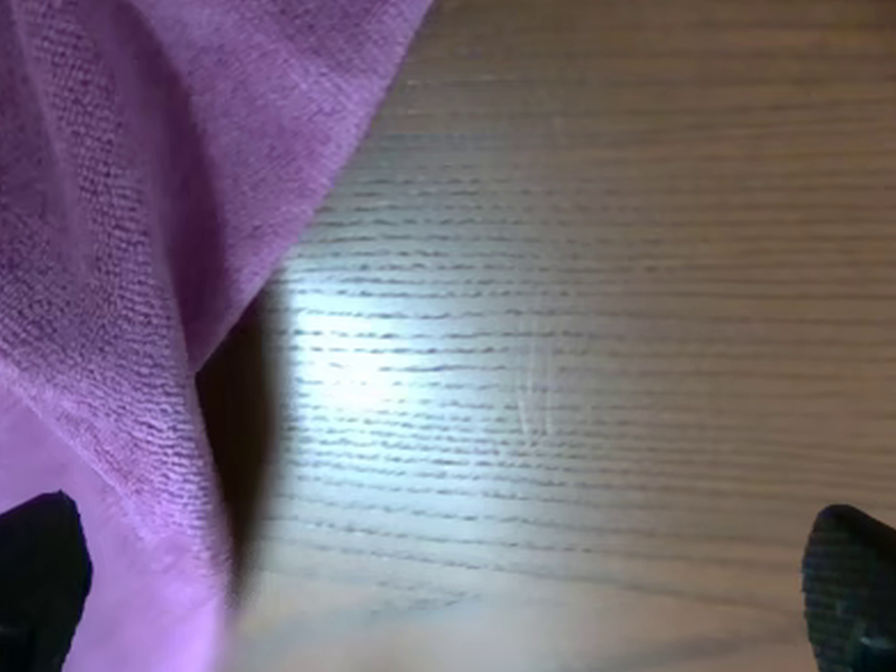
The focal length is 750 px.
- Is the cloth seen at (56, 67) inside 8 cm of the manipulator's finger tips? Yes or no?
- no
